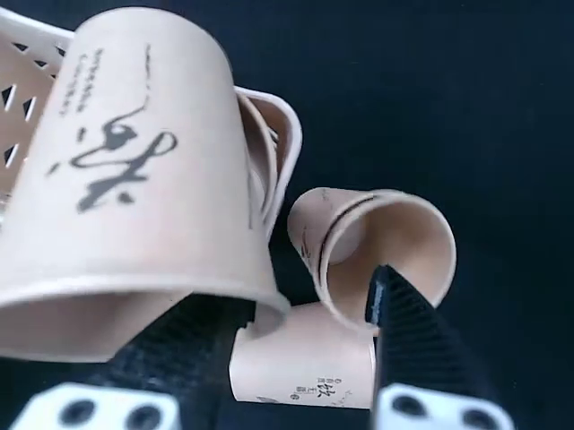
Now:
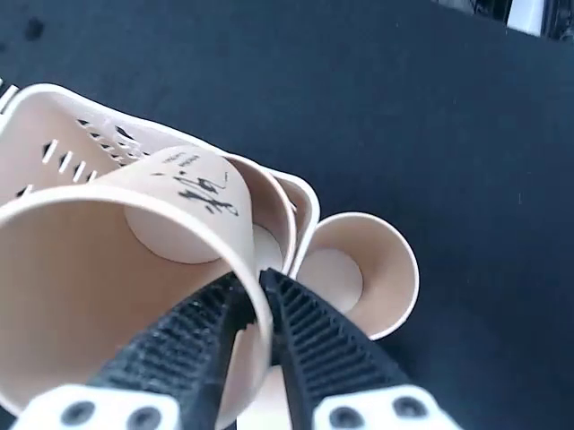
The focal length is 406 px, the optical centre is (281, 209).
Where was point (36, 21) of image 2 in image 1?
out of view
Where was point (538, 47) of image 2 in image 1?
out of view
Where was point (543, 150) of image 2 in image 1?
[553, 65]
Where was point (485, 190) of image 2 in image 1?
[490, 113]
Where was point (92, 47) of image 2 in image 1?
out of view
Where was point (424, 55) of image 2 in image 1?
out of view
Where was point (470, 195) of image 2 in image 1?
[473, 120]
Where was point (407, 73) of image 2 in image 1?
out of view
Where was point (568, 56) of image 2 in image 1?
out of view
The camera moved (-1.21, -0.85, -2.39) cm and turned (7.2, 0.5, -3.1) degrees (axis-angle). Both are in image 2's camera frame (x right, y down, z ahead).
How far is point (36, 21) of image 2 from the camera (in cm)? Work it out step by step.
Match in image 1: out of view, so can't triangulate
Depth ≈ 35.1 cm
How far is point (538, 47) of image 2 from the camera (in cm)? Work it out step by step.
Match in image 1: out of view, so can't triangulate
Depth ≈ 36.7 cm
